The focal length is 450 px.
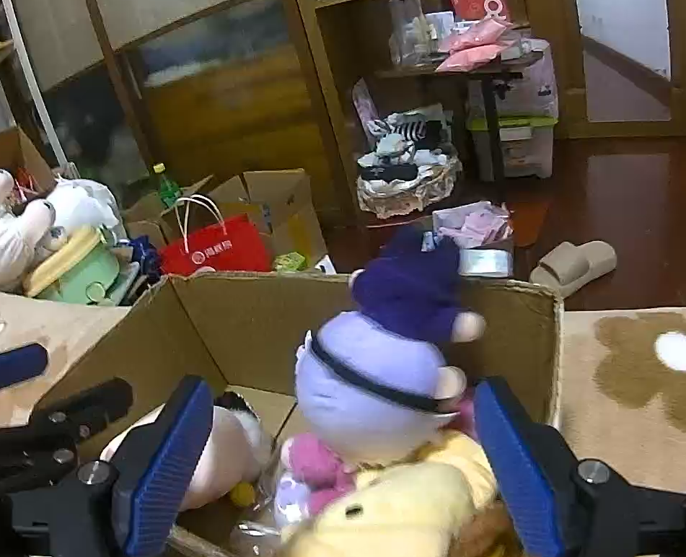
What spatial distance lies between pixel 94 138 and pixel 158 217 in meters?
0.855

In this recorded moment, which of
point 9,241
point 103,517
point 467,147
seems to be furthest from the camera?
point 467,147

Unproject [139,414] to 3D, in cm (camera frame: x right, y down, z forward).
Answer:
(-13.2, 8.9, 26.0)

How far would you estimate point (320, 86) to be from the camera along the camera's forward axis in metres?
1.125

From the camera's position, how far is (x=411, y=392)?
0.170 meters

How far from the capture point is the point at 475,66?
2.769 feet

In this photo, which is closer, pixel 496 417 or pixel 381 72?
pixel 496 417

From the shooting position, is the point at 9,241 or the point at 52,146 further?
the point at 52,146

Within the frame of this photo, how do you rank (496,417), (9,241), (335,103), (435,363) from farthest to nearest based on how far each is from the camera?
(335,103), (9,241), (435,363), (496,417)

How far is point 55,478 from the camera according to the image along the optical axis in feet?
0.345

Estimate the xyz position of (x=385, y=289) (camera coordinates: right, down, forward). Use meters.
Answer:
(0.018, 0.005, 0.184)

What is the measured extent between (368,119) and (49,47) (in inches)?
48.98

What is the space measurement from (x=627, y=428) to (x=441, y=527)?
0.157 meters

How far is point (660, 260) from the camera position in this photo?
945 millimetres

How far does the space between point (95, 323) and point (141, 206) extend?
824 mm

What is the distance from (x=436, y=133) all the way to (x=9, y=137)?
4.271 feet

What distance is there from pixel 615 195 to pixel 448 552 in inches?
56.01

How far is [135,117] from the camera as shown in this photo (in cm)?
133.5

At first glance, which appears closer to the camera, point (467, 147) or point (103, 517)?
point (103, 517)

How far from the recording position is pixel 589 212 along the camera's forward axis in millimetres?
1179

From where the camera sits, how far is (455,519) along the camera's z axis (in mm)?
135

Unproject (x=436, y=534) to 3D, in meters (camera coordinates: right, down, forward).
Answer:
(0.030, 0.082, 0.123)

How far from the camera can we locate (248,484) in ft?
0.798
